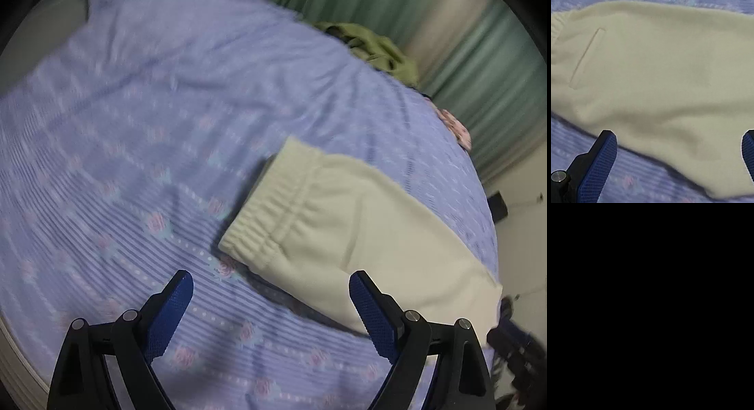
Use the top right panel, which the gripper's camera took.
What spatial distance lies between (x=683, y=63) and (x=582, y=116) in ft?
0.502

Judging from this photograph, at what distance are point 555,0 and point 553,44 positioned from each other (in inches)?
6.60

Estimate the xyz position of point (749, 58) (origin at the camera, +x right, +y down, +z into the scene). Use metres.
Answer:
(0.135, -0.058, 0.275)

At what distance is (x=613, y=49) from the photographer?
0.301 meters

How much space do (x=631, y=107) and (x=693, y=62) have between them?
102 mm

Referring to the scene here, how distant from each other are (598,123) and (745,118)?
0.189 m

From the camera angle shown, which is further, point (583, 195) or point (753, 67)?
point (753, 67)

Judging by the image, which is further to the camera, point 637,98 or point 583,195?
point 637,98

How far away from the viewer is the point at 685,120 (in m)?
0.256

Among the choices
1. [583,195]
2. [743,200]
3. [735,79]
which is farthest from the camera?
[735,79]

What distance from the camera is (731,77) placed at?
269 mm

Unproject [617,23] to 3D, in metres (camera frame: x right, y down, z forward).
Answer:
(-0.055, -0.119, 0.315)

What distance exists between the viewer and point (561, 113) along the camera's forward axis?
11.48 inches

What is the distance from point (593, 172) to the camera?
0.294 feet

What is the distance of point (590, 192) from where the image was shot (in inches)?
3.30

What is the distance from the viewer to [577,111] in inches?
10.92

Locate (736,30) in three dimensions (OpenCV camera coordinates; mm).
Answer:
(124, -105, 292)

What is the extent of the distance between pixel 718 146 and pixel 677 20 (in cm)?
18.9

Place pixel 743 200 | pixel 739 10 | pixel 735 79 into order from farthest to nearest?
pixel 739 10 > pixel 735 79 > pixel 743 200

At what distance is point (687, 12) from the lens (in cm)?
30.1

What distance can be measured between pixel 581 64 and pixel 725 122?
0.210 meters

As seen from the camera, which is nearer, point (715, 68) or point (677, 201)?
point (677, 201)

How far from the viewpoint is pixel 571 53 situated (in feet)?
0.998
